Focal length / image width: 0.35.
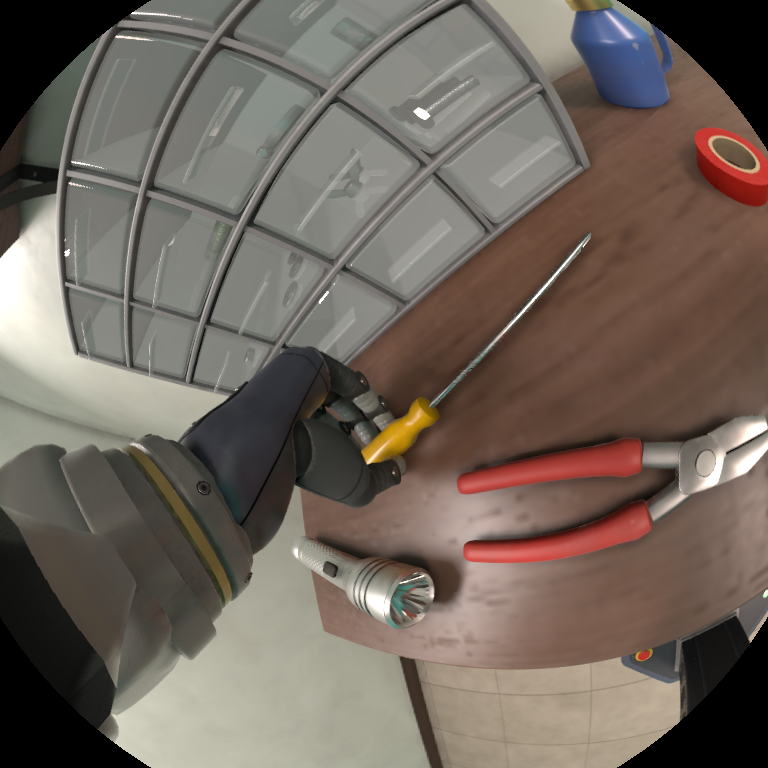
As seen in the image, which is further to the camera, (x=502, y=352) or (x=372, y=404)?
(x=372, y=404)

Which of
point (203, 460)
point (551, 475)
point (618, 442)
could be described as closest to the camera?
point (203, 460)

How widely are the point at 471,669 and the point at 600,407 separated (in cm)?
136.4

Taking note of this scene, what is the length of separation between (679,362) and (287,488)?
0.178m

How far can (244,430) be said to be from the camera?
0.074 meters

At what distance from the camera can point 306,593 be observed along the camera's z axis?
2.673 feet

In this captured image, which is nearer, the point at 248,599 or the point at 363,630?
the point at 363,630

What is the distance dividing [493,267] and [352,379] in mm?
125

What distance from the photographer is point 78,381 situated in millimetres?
373

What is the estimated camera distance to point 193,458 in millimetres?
61

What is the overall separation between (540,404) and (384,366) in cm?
13.7

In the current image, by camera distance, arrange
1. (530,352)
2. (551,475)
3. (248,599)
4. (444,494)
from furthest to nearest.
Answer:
(248,599)
(444,494)
(530,352)
(551,475)

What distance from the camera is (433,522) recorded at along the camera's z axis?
160mm

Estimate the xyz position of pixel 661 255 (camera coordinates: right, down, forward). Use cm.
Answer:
(15.2, -7.1, 7.9)

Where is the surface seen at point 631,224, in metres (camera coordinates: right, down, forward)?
(0.148, -0.096, 0.093)

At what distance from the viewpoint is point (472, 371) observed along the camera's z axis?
0.548 ft

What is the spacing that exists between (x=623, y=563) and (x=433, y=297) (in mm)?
219

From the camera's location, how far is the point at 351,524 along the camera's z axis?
0.219m

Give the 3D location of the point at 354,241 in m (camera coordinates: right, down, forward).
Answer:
(-0.019, -0.094, 0.161)

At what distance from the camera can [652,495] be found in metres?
0.072

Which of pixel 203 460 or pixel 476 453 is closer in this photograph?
pixel 203 460

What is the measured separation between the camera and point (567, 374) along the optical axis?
0.394 feet

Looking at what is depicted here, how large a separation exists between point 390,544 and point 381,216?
0.229 m
